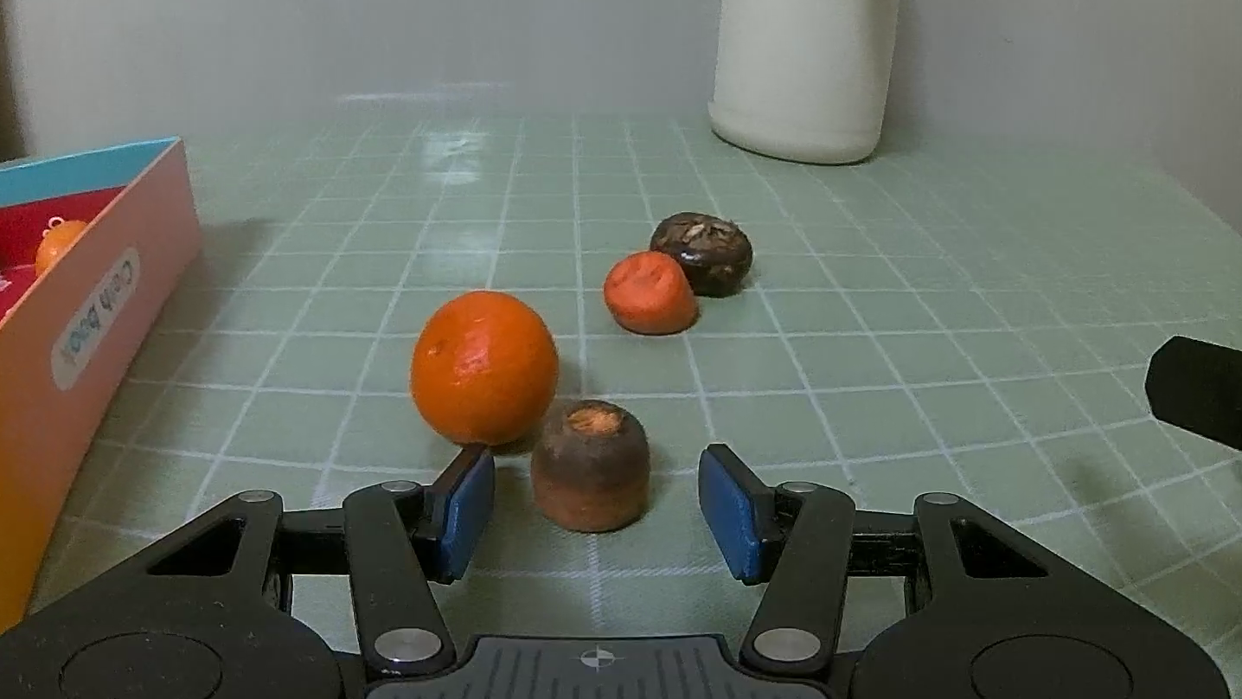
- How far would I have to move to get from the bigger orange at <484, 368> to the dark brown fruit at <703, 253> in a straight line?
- About 11.5 centimeters, straight-line.
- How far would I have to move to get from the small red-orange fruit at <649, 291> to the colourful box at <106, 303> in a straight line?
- About 19.2 centimeters, straight-line.
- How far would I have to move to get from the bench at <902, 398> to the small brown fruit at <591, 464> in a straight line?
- About 11.6 centimeters, straight-line.
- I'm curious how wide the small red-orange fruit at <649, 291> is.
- 2.9 centimeters or so.
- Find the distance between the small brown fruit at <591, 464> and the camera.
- The depth is 14.4 centimeters.
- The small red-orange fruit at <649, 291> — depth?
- That's 22.0 centimeters.
